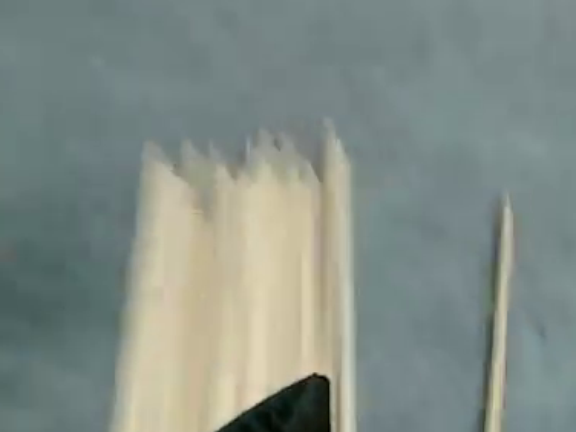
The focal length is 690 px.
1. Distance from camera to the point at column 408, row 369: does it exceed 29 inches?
no
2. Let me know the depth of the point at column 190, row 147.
14.0 inches
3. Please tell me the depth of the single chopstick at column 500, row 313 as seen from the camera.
13.1 inches
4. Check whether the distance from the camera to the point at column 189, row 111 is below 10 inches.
no
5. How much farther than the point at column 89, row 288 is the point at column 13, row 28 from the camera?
2.2 inches
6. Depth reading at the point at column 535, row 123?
15.1 inches
